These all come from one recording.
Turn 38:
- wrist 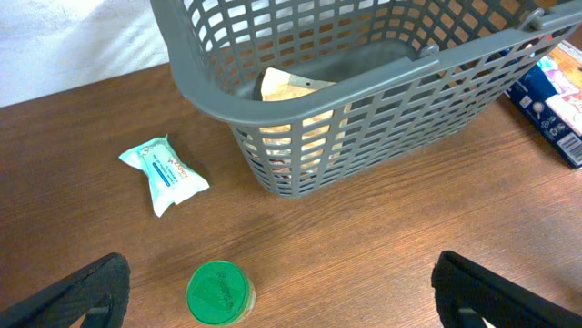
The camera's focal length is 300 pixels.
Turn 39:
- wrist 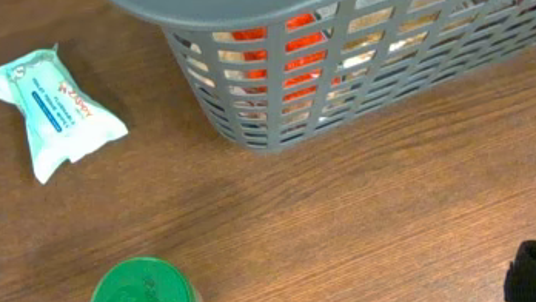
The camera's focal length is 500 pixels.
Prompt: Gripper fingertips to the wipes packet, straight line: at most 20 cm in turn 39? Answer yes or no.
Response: No.

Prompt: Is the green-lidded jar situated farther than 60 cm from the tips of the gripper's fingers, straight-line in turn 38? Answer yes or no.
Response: No.

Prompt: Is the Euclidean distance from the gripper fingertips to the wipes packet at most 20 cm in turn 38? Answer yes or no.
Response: No.

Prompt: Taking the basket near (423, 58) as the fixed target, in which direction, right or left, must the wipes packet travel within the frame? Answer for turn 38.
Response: Right.

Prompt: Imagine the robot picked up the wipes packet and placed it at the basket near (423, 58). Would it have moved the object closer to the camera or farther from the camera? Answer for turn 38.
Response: Closer.

